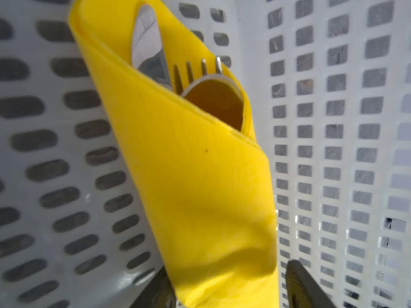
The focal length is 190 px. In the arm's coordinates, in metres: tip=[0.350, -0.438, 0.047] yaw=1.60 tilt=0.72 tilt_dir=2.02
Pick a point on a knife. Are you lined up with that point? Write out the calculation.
Knife: at (146, 38)
Going straight down, the gripper lands at: (227, 274)
Error right in the picture ≈ -0.029 m
Error up in the picture ≈ 0.095 m
Picture right, in the arm's axes = (cos(yaw), sin(yaw)) = (cos(1.60), sin(1.60)) = (-0.029, 1.000)
Picture up, in the arm's axes = (-sin(yaw), cos(yaw)) = (-1.000, -0.029)
Move = error right × picture right + error up × picture up = -0.029 × (-0.029, 1.000) + 0.095 × (-1.000, -0.029) = (-0.094, -0.032) m
Target = tip + move = (0.350, -0.438) + (-0.094, -0.032) = (0.256, -0.470) m
Length of the move = √((-0.094)² + (-0.032)²) = 0.099 m
Lined up (within 0.02 m)? 0.099 ≥ 0.02, so no
